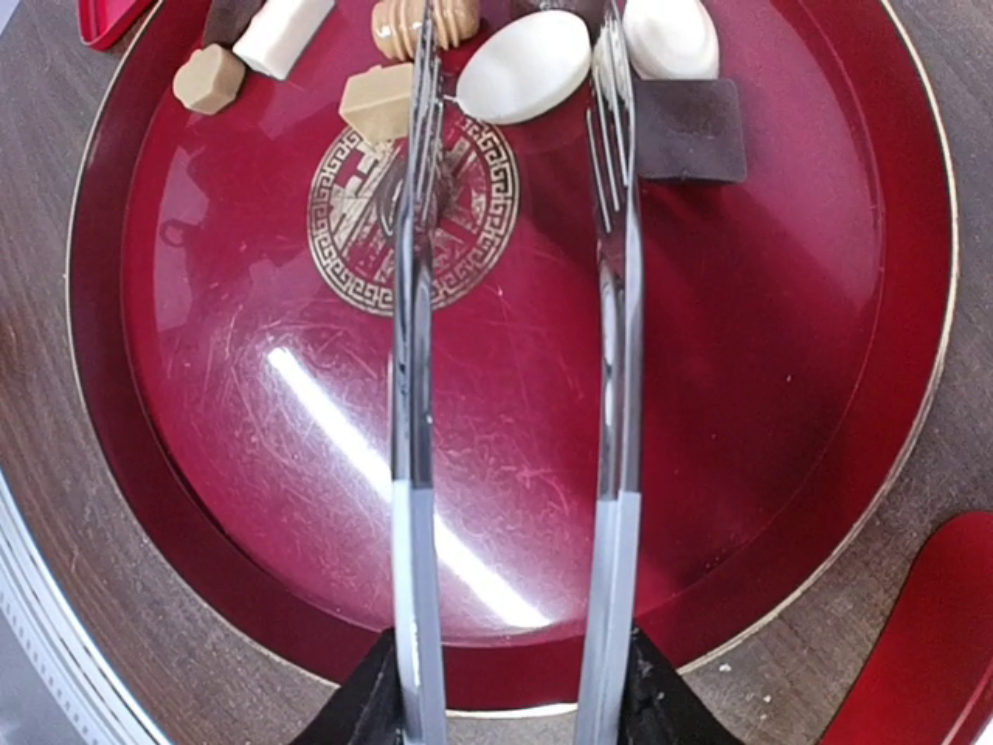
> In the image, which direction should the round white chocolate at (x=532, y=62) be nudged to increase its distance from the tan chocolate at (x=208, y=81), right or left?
right
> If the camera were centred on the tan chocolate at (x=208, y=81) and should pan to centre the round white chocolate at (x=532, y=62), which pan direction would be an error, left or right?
left
